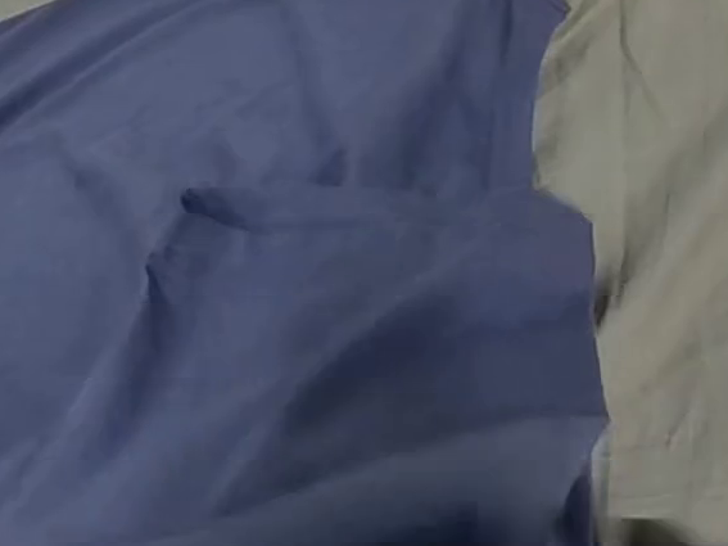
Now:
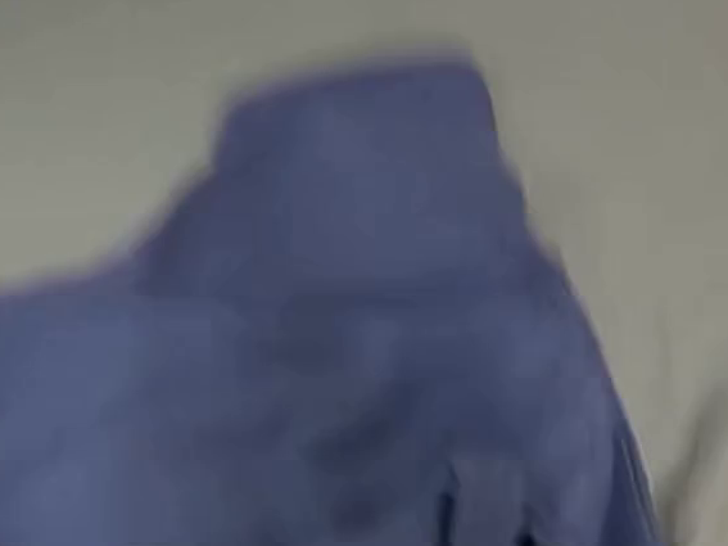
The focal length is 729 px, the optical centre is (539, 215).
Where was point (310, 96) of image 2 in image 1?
out of view
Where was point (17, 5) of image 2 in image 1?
out of view
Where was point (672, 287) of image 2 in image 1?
out of view
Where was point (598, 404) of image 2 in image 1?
out of view
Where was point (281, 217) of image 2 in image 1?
out of view
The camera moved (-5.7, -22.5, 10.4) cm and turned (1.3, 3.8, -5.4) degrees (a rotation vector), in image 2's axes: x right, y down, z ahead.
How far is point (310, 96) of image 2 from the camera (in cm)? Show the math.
Match in image 1: out of view, so can't triangulate
Depth ≈ 39.7 cm
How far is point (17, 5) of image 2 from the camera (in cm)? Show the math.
Match in image 1: out of view, so can't triangulate
Depth ≈ 50.4 cm
